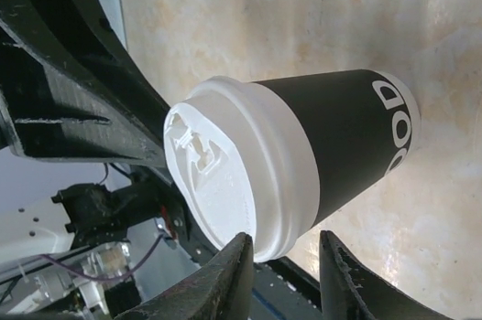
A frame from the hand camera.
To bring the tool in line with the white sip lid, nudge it left.
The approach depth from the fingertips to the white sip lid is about 0.03 meters.
